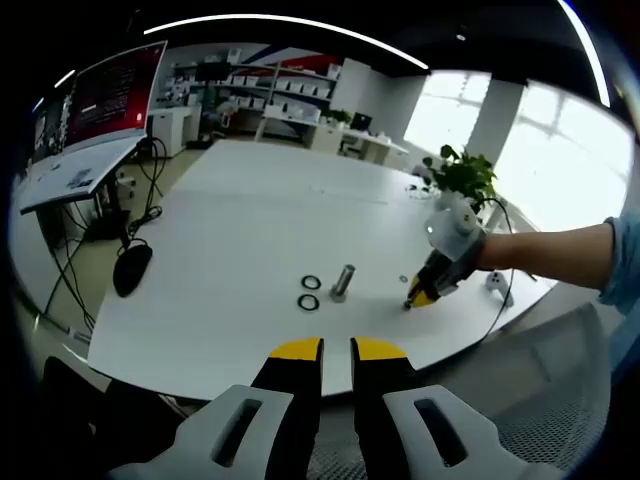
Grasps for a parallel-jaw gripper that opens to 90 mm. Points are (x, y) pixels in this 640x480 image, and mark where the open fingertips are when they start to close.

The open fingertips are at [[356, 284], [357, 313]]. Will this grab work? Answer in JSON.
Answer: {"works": false, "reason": "slips"}

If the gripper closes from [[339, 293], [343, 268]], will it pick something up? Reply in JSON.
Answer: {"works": true}

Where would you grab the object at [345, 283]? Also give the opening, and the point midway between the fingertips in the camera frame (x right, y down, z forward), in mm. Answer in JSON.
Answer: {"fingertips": [[331, 278], [355, 283]], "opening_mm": 40, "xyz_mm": [18, 62, 342]}

